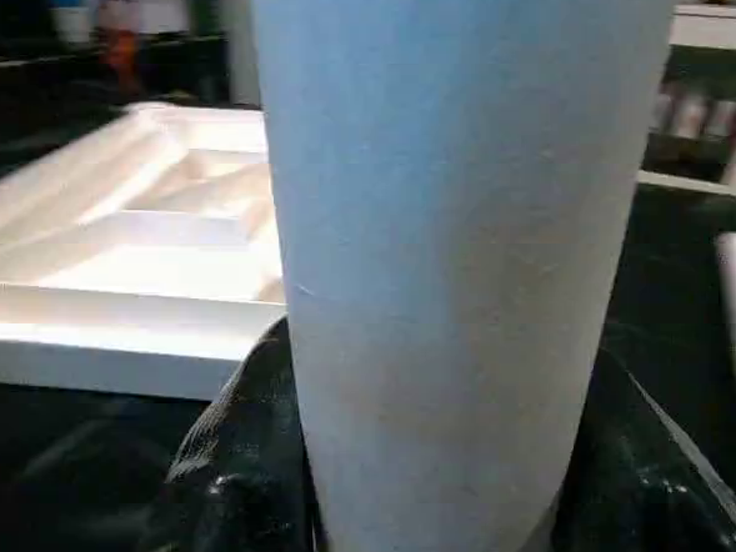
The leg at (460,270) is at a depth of 0.050 m.
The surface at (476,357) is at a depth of 0.054 m.
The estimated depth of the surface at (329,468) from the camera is 0.066 m.
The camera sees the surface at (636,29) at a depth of 0.043 m.
